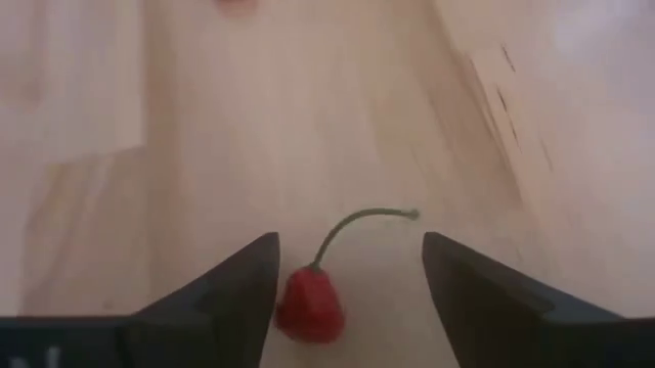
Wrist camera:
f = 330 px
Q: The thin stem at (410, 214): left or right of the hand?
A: right
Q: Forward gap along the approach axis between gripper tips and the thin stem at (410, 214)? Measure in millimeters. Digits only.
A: 15
